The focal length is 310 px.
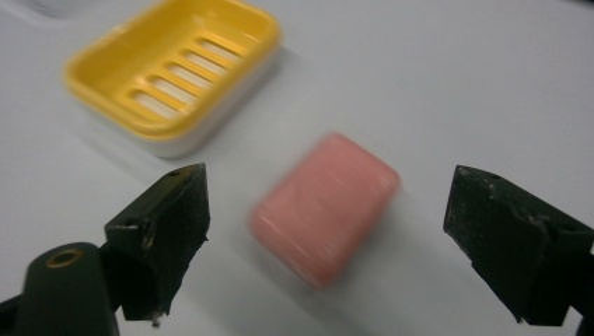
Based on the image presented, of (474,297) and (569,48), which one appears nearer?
(474,297)

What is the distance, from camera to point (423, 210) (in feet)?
0.625

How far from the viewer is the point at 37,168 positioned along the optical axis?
19.0 centimetres

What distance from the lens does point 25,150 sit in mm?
196

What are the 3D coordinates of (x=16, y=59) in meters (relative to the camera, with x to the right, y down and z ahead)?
(-0.217, -0.084, 0.235)

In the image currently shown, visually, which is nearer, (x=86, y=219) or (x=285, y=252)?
(x=285, y=252)

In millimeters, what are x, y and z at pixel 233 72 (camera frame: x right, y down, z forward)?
(-40, -60, 192)

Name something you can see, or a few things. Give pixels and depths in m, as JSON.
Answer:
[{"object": "yellow slotted soap dish", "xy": [174, 69], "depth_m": 0.224}]

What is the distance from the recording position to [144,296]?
0.066 m

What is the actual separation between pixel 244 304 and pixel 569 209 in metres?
0.213

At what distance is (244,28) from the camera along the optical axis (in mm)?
235

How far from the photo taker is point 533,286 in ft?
0.208

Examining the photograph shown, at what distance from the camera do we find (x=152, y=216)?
65 mm

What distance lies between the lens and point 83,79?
7.51 inches

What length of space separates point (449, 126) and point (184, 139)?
0.186 meters

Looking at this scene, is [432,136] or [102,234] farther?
[432,136]

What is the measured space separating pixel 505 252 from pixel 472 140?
0.574 ft

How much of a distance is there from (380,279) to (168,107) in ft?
0.568
